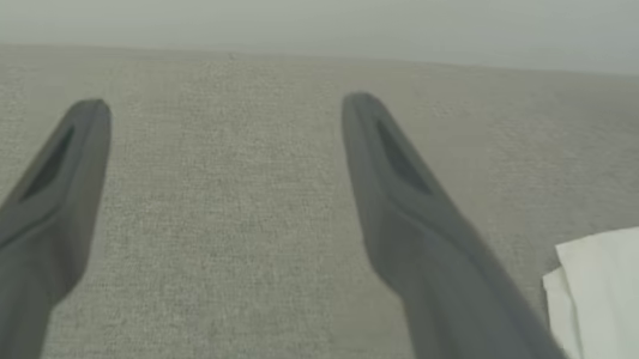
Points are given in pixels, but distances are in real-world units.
The distance from pixel x=49, y=278 to pixel x=253, y=229 is 21.5 centimetres.
The z-distance from the camera to pixel x=357, y=303 is 27.1 centimetres.
From where the picture was taken, pixel x=253, y=229 is about 29.2 centimetres away.
Measured from the camera, pixel x=223, y=125 sits behind pixel x=118, y=280 by 10.3 centimetres.
The photo places pixel x=237, y=28 at a depth of 61.3 centimetres.
The z-distance from the camera to pixel x=49, y=278 is 7.7 centimetres.
The depth of pixel x=136, y=192 is 29.7 centimetres.
